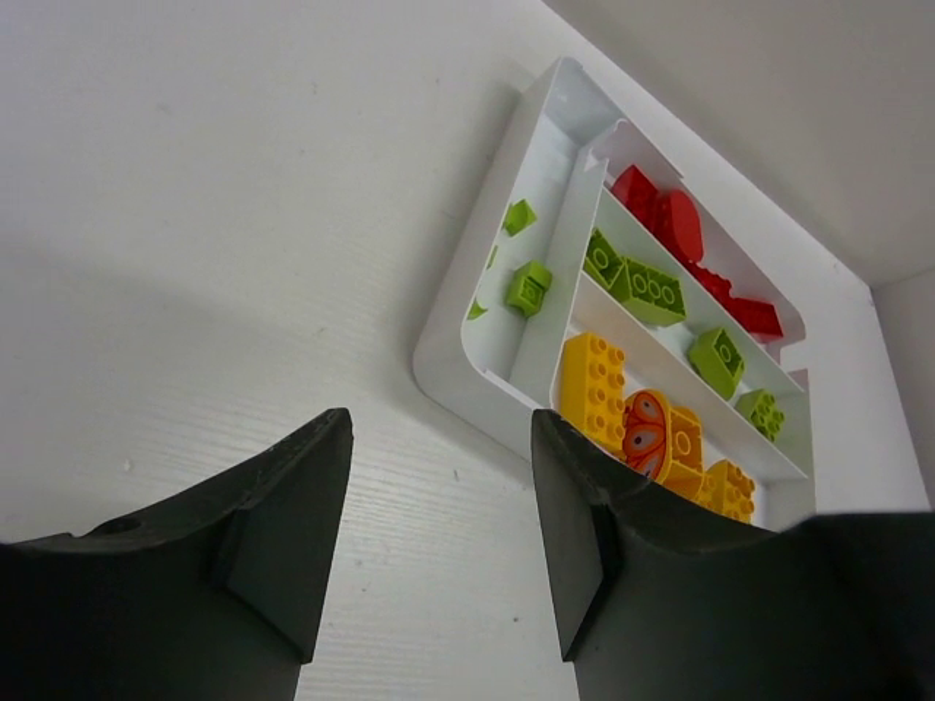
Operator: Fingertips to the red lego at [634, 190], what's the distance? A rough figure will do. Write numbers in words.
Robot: three hundred twenty-three millimetres
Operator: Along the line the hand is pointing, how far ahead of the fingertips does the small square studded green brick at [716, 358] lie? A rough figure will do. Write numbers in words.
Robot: one hundred seventy-nine millimetres
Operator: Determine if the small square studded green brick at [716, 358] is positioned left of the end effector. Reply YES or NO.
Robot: NO
